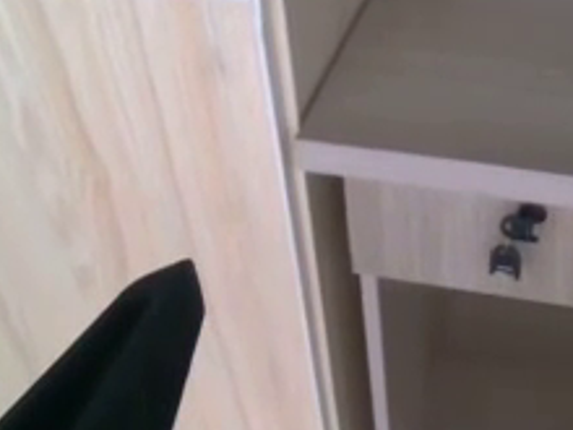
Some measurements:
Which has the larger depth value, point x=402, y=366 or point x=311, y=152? Point x=402, y=366
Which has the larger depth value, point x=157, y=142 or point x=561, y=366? Point x=561, y=366
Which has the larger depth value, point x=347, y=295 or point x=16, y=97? Point x=347, y=295
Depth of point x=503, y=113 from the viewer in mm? 591 millimeters
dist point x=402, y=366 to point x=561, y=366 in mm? 291 millimeters
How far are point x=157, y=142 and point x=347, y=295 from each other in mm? 222 millimeters
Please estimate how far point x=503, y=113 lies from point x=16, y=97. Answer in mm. 334 millimeters
